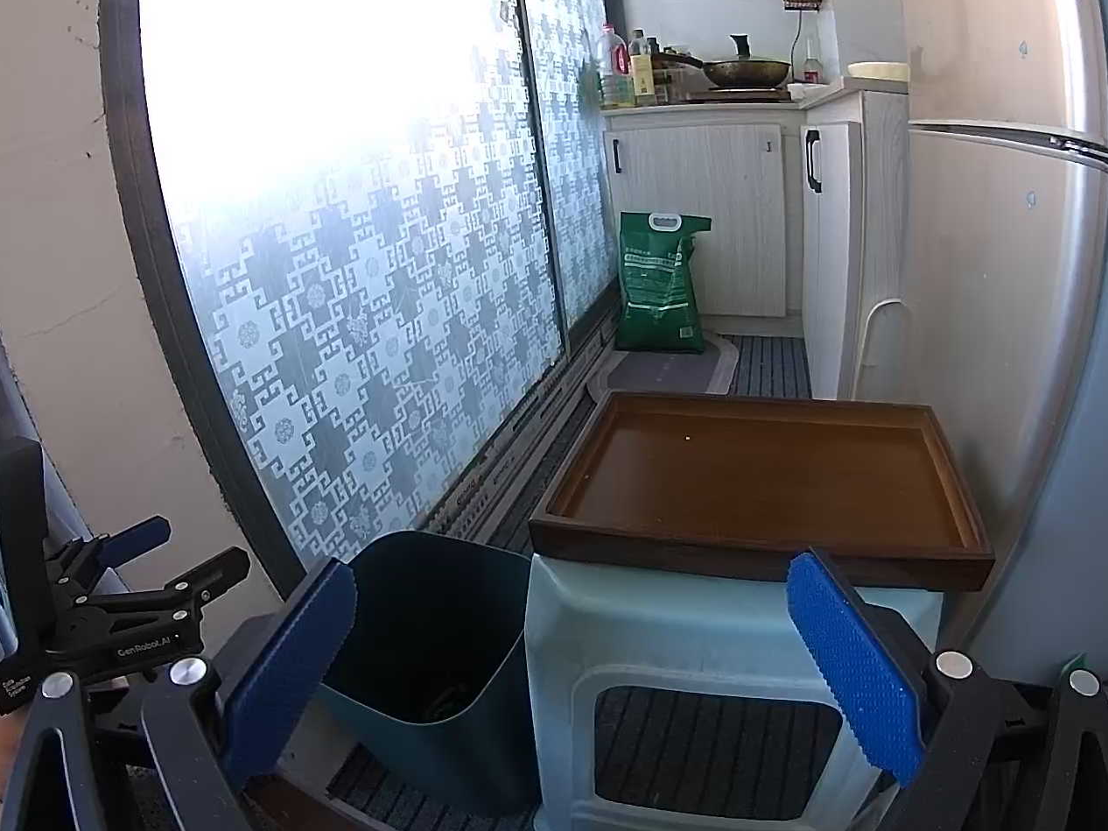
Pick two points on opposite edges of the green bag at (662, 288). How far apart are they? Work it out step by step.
Real size ≈ 41.7 cm
Endpoints: (659, 350), (666, 213)
Size in the image = √((666 − 659)² + (350 − 213)²) = 137 px
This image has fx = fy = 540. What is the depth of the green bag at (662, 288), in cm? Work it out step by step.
Distance from the camera = focal length × real size ÷ size in the image = 540 × 41.7 ÷ 137 = 164.4 cm
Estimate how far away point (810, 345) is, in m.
1.285
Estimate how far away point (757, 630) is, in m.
0.256
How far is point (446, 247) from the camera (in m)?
0.825
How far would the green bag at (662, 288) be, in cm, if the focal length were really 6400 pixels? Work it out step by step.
Distance from the camera = focal length × real size ÷ size in the image = 6400 × 41.7 ÷ 137 = 1948.0 cm
